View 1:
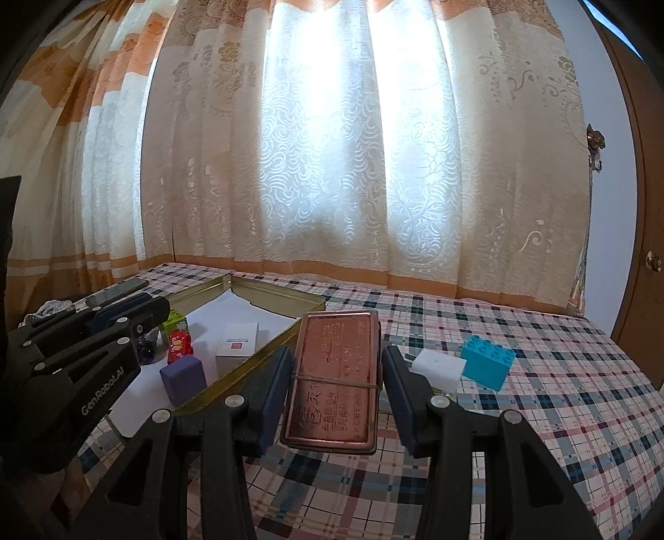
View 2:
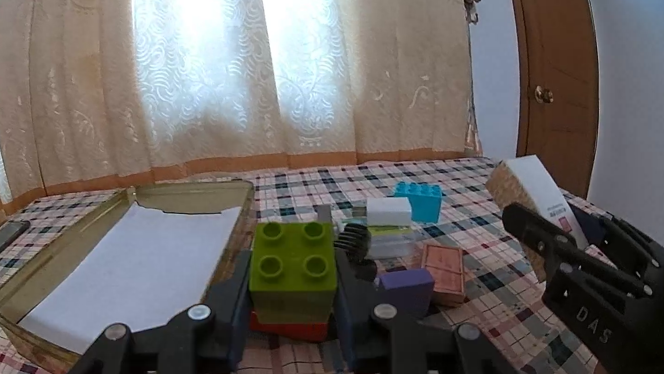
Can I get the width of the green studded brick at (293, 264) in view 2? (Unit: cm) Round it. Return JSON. {"estimate_cm": 3}
